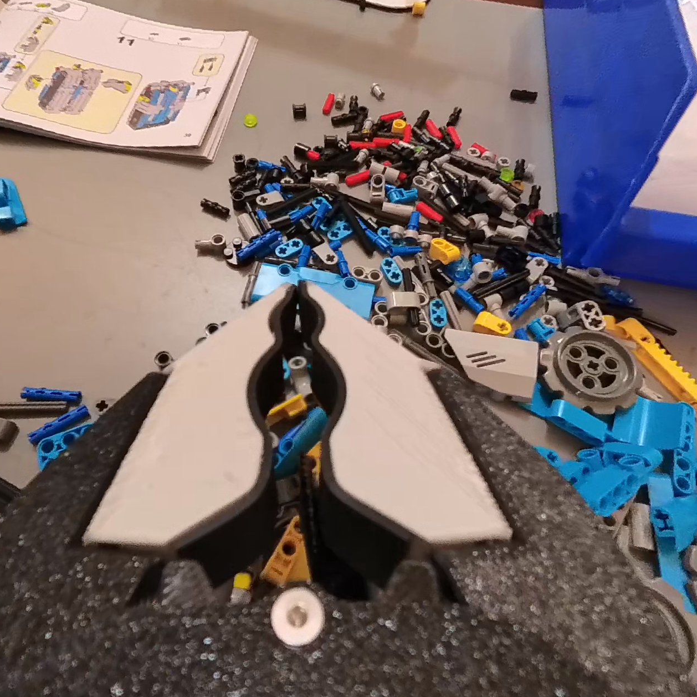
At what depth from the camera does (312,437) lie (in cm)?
17.9

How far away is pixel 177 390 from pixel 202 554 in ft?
0.112

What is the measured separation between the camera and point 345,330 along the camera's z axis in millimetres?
108

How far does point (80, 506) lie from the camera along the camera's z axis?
65mm

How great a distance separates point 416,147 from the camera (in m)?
0.263

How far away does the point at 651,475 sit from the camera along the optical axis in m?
0.190

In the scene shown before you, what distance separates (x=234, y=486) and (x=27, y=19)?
14.60 inches

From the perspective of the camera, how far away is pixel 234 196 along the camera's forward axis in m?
0.233

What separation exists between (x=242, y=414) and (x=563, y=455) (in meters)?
0.161

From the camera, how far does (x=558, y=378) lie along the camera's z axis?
19.9 cm

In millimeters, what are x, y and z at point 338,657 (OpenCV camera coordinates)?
(-1, 33, 50)

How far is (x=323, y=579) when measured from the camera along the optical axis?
15.9 cm

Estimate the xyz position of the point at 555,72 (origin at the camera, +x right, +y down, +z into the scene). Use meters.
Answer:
(0.133, -0.180, 0.299)

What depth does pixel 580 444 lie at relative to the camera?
0.201 metres

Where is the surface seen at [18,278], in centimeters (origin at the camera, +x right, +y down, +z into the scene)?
(-16.5, -3.5, 20.4)
